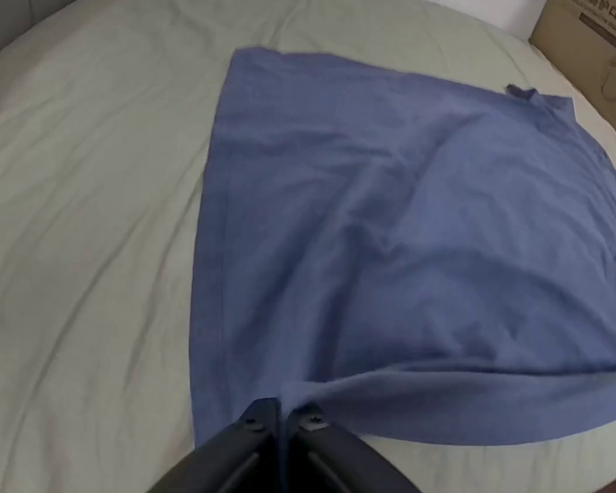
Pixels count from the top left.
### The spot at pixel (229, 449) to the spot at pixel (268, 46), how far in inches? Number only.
18.1

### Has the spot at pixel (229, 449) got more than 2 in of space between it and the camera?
Yes

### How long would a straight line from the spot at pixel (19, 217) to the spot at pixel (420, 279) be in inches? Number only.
12.3

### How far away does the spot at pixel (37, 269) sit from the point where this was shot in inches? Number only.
7.1

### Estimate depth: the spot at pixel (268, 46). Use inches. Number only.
15.7

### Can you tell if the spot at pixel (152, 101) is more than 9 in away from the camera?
Yes

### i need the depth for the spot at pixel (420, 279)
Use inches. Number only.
8.8

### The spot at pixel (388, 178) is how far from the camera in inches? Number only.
10.9

